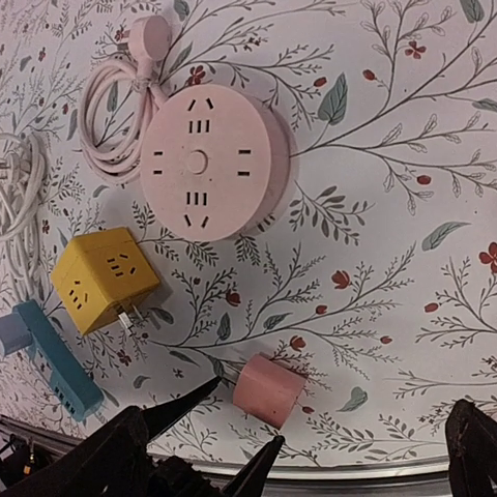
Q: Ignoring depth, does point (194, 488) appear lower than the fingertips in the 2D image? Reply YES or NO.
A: YES
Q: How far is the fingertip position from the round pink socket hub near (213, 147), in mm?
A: around 165 millimeters
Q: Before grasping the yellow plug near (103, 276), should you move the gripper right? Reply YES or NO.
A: NO
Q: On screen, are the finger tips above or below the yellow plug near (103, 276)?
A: below
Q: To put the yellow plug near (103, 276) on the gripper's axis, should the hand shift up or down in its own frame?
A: down
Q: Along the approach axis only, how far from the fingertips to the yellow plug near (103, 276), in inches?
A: around 5.3 inches
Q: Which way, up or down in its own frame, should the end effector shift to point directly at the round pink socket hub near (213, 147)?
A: up
